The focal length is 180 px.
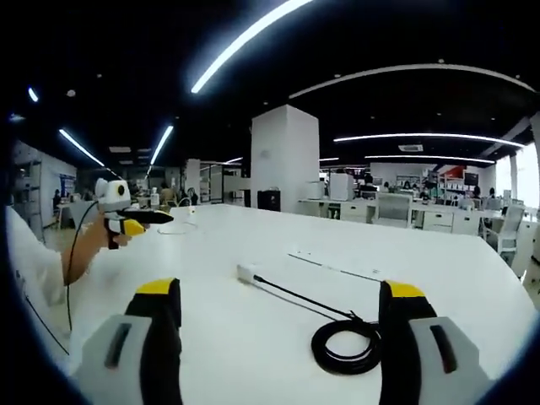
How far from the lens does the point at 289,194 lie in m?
3.129

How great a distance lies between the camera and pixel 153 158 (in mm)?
4993

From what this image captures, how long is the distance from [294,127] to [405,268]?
10.743 ft

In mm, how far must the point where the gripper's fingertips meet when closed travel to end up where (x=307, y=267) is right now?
321

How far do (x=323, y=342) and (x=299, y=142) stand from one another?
136.04 inches

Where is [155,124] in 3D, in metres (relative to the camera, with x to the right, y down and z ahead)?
(-3.098, -2.043, 3.328)

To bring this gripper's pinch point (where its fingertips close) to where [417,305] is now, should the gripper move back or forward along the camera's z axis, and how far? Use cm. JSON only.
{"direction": "back", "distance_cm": 6.7}

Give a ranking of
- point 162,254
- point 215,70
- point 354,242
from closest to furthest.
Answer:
point 162,254 → point 354,242 → point 215,70

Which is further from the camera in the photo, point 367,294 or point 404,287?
point 367,294

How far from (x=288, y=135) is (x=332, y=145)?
276.3cm

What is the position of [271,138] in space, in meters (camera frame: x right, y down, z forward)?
(-0.158, -1.321, 3.341)

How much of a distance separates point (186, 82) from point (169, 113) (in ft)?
4.078

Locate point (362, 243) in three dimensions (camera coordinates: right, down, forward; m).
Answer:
(0.300, 0.136, 0.587)

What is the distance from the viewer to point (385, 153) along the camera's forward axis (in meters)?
5.075

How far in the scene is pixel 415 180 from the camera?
4.611m

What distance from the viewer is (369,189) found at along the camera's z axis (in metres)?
3.857

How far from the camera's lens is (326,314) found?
24.2cm

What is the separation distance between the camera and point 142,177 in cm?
490.0

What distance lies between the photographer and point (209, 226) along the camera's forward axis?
87.4 cm

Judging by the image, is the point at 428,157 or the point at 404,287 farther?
the point at 428,157

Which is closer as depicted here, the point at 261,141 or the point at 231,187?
the point at 261,141

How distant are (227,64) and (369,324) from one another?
118.56 inches

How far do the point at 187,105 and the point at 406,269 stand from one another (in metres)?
4.059

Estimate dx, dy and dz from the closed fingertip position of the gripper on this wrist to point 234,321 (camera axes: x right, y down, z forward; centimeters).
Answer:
(-8.0, 12.0, 9.7)

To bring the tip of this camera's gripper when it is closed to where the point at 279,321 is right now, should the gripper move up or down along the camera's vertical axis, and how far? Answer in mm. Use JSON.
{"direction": "down", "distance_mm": 120}

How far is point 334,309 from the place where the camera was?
244mm

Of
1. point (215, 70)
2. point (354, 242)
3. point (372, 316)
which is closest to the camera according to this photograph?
point (372, 316)
